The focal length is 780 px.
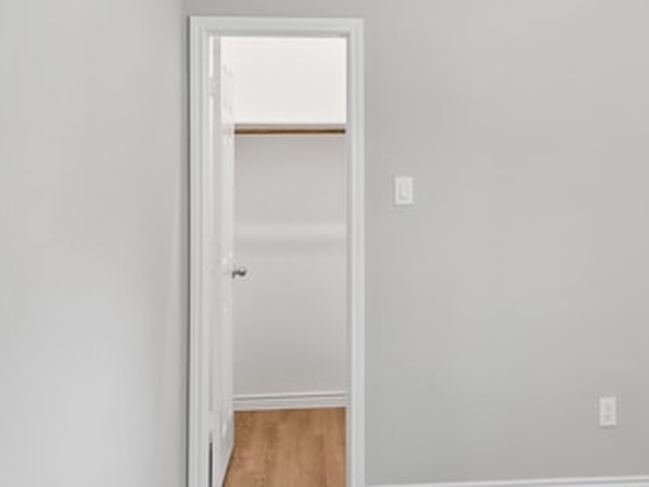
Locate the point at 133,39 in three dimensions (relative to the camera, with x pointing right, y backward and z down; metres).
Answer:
(-0.56, -2.28, -0.60)

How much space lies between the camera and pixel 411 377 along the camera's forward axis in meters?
3.28

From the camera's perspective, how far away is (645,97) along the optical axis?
3.21 m

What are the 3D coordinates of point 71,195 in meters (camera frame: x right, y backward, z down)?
(-0.53, -1.68, -0.10)

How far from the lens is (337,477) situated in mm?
3601

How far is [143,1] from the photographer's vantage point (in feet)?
7.95

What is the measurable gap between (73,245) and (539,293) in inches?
84.8

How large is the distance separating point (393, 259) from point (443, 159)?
47 centimetres

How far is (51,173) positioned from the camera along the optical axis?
5.04 ft

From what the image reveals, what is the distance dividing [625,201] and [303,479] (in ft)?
6.21

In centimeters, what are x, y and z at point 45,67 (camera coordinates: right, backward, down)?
(-53, -150, -34)

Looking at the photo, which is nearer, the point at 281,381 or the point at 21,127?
the point at 21,127

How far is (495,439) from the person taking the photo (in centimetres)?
331

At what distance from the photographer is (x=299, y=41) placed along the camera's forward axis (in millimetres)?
4554

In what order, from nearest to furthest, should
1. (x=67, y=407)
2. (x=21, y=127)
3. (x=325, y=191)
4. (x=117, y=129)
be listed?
(x=21, y=127) < (x=67, y=407) < (x=117, y=129) < (x=325, y=191)

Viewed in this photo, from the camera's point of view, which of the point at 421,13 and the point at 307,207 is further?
the point at 307,207

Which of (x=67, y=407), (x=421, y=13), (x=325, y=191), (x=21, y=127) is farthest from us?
(x=325, y=191)

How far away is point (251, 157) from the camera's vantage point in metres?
4.63

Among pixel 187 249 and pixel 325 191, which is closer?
pixel 187 249

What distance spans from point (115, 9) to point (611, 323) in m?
2.37

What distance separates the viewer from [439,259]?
10.6 ft

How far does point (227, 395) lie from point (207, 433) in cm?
41

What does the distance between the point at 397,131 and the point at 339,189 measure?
4.83 feet
